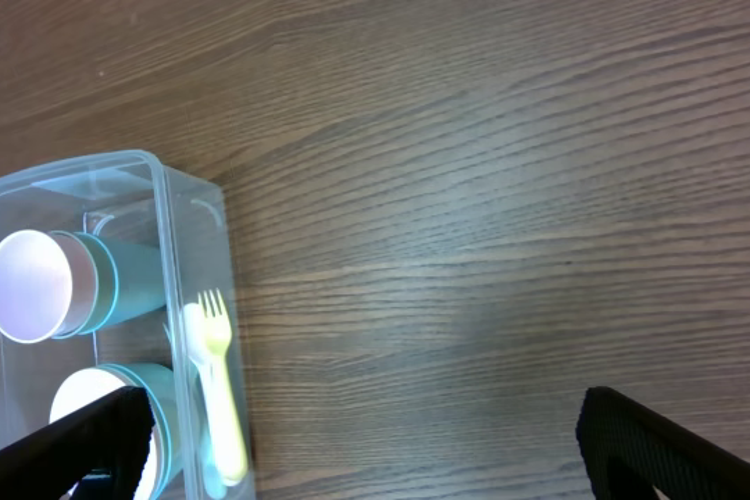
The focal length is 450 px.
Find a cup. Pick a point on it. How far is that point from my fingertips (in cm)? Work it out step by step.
Where the fingertips would meet: at (357, 413), depth ≈ 9.5 cm
Cup: at (39, 279), depth ≈ 29.6 cm
Ahead = object depth − fingertip depth = 29.6 − 9.5 = 20.1 cm
Right of the fingertips ≈ -21.1 cm
Down from the fingertips ≈ -1.4 cm
Straight-line distance = √(ahead² + right² + down²) = √(20.1² + (-21.1)² + (-1.4)²) = 29.2 cm
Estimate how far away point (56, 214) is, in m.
0.411
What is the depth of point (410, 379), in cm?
35.4
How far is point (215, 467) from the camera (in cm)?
36.4
